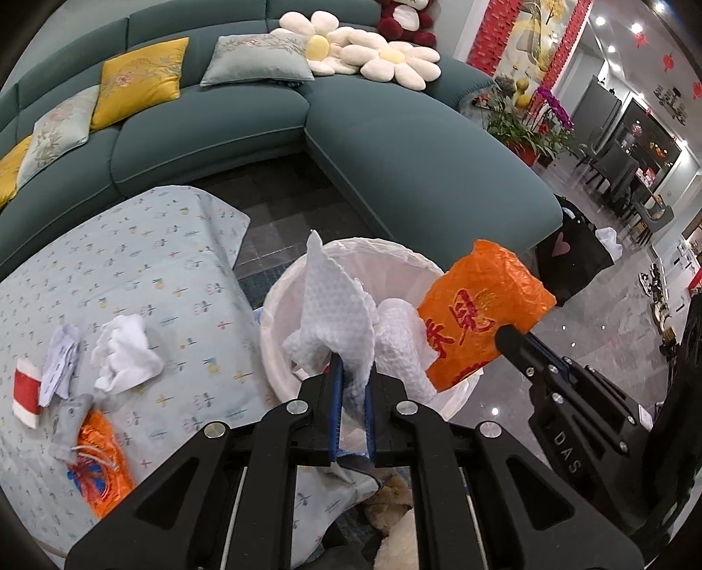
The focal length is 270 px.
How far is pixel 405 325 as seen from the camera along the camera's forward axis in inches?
5.64

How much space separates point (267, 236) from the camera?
91.5 cm

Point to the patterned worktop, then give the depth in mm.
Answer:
(145, 263), 293 mm

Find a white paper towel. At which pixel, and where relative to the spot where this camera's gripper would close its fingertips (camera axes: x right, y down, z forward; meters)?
(335,307), offset (-0.007, -0.025, -0.007)

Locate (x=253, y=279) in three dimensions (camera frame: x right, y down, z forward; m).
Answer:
(-0.310, -0.016, 0.812)

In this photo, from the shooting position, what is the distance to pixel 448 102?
1054 millimetres

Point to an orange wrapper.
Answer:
(102, 468)

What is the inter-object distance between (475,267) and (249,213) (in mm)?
954

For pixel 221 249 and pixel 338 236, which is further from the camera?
pixel 338 236

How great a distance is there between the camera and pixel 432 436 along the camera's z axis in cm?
6.3

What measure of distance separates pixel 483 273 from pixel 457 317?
3.6cm

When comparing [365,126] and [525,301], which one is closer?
[525,301]

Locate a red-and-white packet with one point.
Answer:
(26,397)

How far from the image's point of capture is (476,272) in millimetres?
168

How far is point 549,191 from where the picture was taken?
2.586ft

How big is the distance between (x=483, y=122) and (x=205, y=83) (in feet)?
5.392

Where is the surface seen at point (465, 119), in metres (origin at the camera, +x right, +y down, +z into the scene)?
(0.471, -0.685, 0.897)

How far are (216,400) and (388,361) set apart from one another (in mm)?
198

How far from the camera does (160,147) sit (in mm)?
582

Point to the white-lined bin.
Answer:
[281, 324]

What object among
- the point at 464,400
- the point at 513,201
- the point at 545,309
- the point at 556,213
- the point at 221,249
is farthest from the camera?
the point at 556,213

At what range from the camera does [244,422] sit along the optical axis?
0.226 meters
